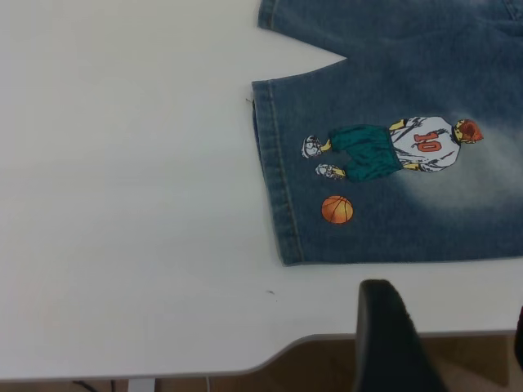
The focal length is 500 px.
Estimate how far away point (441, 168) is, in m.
0.421
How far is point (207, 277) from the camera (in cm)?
38.5
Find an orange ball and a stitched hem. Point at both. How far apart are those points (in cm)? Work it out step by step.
Orange ball: at (337, 208), depth: about 40.4 cm
Stitched hem: at (286, 228), depth: about 39.9 cm
Offset across the image: about 4.4 cm
Depth offset = 40.4 - 39.9 = 0.5 cm
Straight-line distance = sqrt(offset across the image^2 + depth offset^2) = sqrt(4.4^2 + 0.5^2) = 4.4 cm
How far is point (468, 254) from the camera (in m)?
0.385
